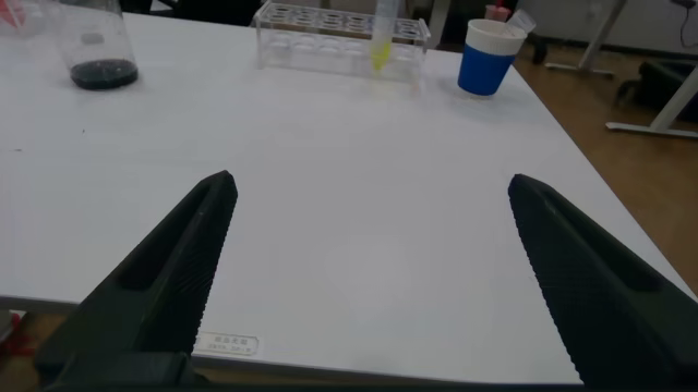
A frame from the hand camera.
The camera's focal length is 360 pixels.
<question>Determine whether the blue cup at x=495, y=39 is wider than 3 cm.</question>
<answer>yes</answer>
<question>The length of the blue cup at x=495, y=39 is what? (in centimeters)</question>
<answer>10.4 cm</answer>
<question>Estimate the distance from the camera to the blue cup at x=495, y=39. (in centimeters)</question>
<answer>44.8 cm</answer>
